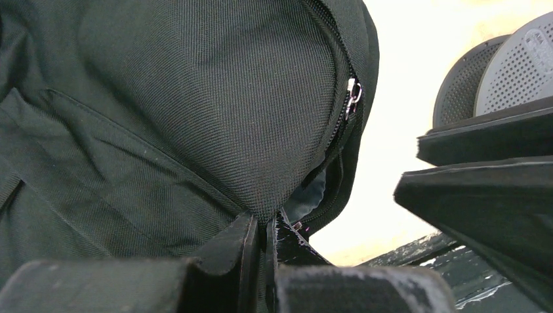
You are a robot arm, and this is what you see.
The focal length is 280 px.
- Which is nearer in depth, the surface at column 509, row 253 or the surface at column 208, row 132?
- The nearer one is the surface at column 509, row 253.
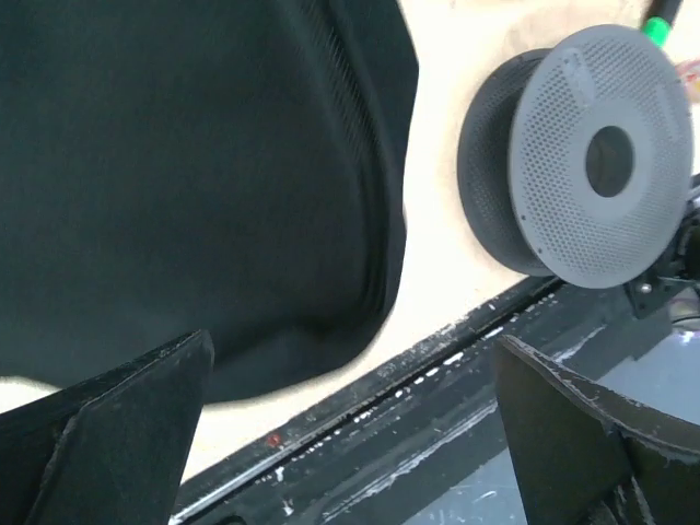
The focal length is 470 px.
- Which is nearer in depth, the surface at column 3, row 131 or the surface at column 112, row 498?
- The nearer one is the surface at column 112, row 498.
